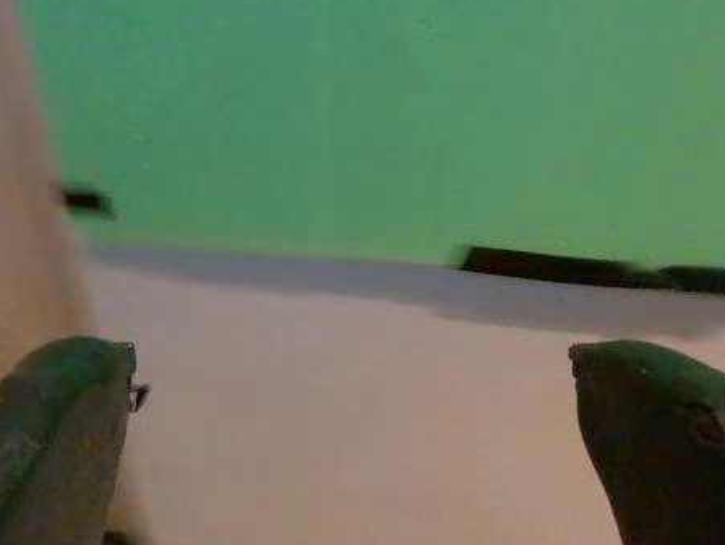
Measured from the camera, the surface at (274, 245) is 39.9 cm away.
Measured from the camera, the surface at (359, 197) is 37.7 cm away.
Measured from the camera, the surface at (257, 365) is 46.3 cm away.
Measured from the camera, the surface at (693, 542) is 7.5 cm away.
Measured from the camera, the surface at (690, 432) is 7.5 cm away.
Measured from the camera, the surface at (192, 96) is 35.3 cm away.
